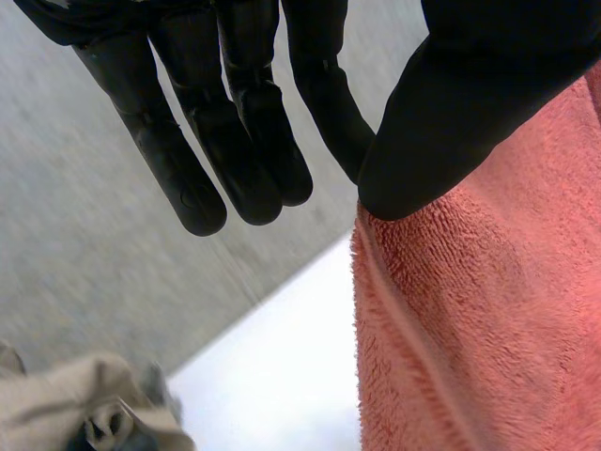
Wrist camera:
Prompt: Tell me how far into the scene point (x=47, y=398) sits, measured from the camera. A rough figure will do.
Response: roughly 12 inches

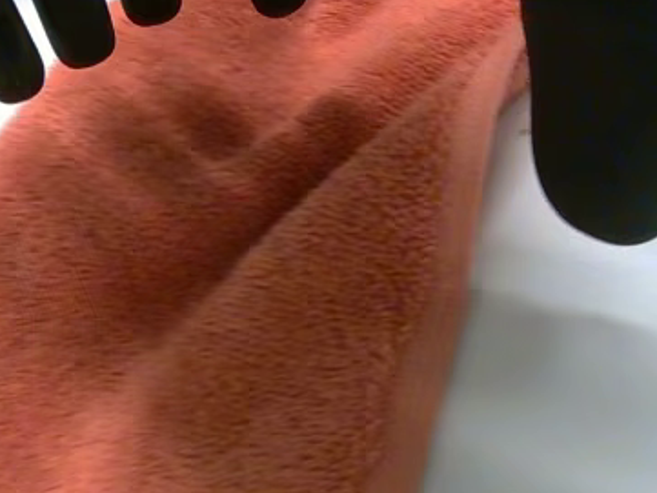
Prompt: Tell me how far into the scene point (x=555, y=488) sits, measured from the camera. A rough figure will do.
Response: roughly 5 inches

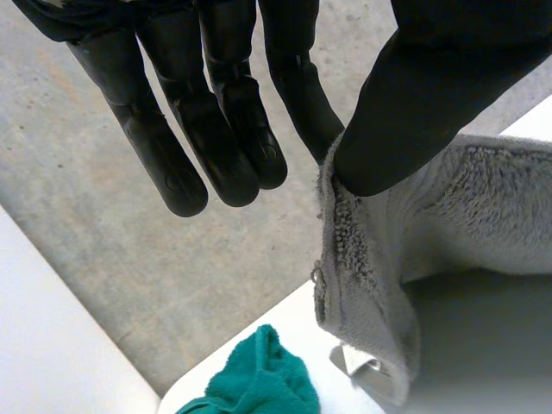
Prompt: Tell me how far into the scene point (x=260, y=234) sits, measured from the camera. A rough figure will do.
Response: roughly 27 inches

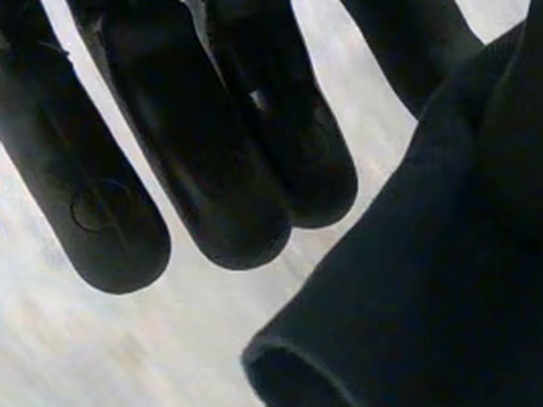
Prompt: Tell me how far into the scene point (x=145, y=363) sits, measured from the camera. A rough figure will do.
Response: roughly 21 inches

